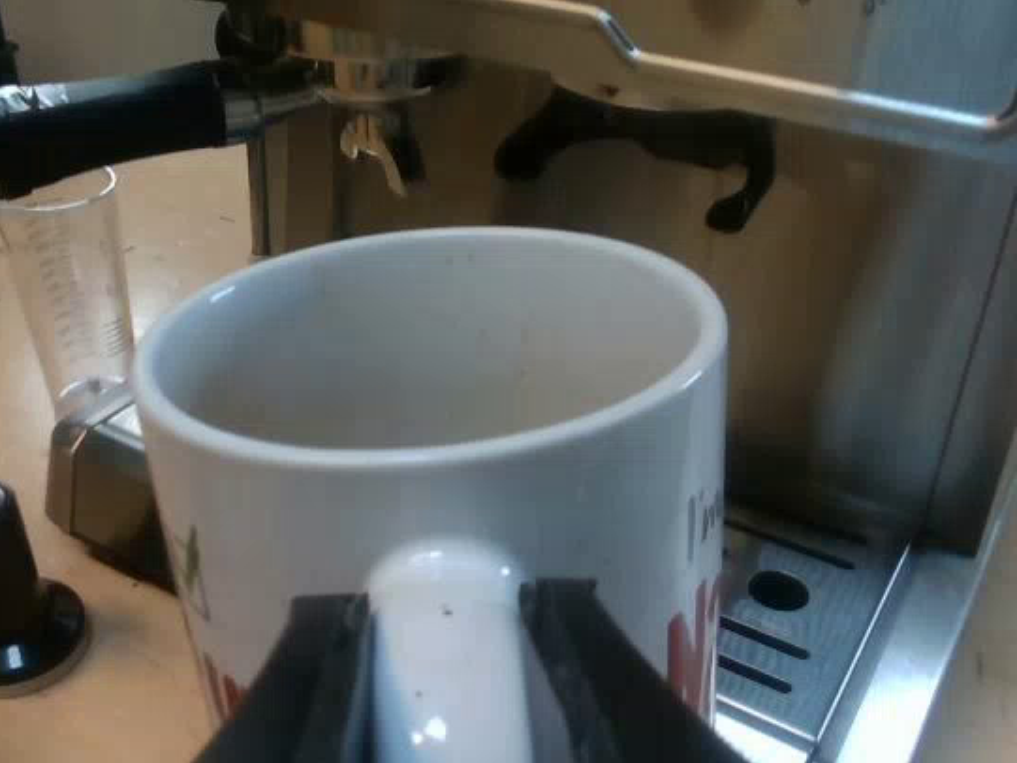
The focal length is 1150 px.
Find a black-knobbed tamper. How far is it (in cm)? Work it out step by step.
Pixel: (0, 585)
Edges: (12, 488), (15, 691)
Size in the image = √((15 − 12)² + (691 − 488)²) = 203 px
Real size ≈ 7.3 cm
Distance from the camera = focal length × real size / size in the image = 1150 × 7.3 / 203 = 41.4 cm
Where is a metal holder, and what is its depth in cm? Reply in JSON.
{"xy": [359, 79], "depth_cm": 35.0}
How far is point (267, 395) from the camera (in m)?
0.182
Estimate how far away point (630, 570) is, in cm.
14.1
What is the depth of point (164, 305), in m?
0.631
